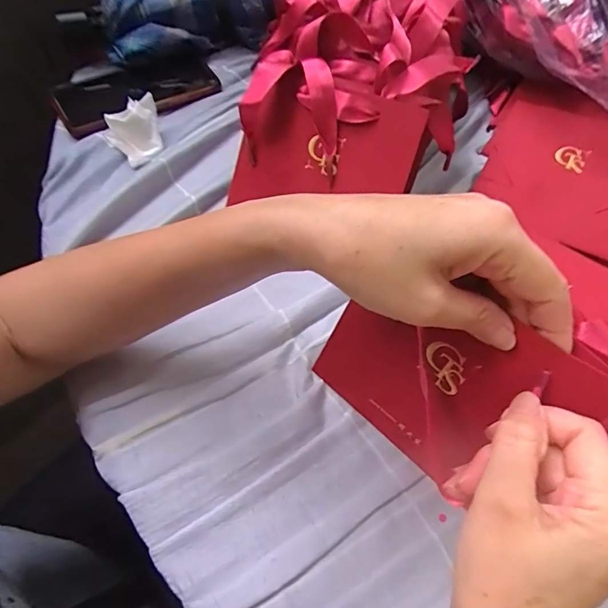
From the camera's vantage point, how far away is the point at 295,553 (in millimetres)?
266

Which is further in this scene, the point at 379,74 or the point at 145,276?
the point at 379,74

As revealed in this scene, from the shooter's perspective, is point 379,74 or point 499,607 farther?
point 379,74

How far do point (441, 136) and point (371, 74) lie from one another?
77 millimetres

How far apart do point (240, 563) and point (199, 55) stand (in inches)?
19.94

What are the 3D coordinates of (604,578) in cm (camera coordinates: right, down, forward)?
(11.2, 10.2, 16.2)

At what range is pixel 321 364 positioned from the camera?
317mm

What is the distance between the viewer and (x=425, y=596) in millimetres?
258

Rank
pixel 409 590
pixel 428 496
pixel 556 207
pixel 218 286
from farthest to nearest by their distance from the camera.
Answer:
pixel 556 207 → pixel 428 496 → pixel 409 590 → pixel 218 286

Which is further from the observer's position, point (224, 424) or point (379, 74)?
point (379, 74)

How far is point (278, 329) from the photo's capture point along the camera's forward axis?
1.089 feet

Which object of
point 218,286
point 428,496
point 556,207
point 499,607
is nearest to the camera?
point 499,607

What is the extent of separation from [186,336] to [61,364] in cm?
8.7

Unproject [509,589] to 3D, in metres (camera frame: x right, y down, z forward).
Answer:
(0.078, 0.108, 0.165)

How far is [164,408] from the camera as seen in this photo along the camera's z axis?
11.92 inches

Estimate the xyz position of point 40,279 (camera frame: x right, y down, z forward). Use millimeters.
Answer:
(-153, -14, 252)

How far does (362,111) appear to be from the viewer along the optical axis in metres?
0.339

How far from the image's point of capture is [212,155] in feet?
1.406

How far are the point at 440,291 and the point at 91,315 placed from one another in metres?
0.190

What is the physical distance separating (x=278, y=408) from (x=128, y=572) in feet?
0.749

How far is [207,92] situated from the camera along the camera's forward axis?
0.471 meters

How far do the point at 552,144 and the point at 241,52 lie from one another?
358 mm

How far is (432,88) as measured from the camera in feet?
1.147
